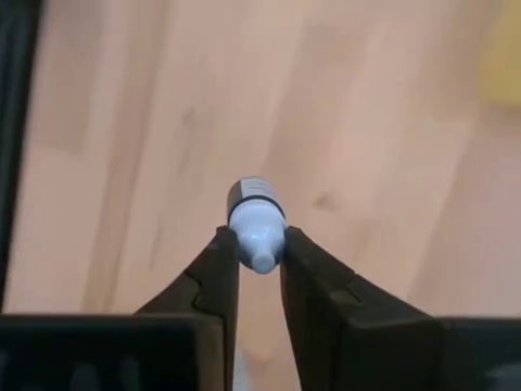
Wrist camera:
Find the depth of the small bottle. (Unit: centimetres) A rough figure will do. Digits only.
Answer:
10
